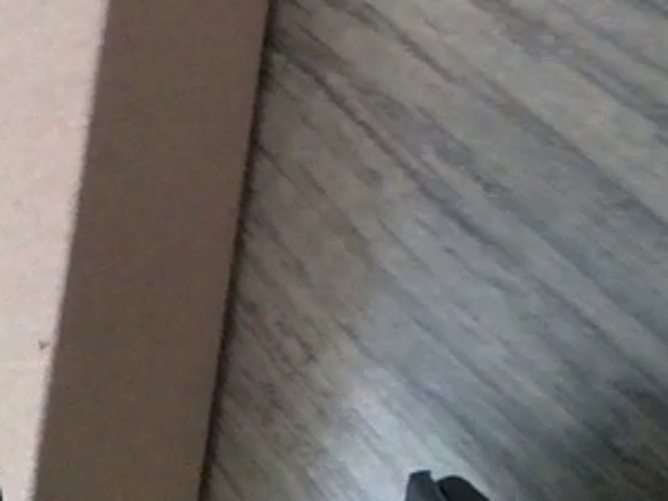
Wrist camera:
- real distance point (24, 91) to point (654, 290): 3.3 inches.
- point (650, 302) to point (469, 46) dist: 1.5 inches.
- foreground pick, point (650, 471) vs point (341, 122): Point (650, 471).
- point (650, 302) depth from viewpoint: 4.2 inches.
- distance from point (433, 362) to point (341, 122): 1.4 inches.
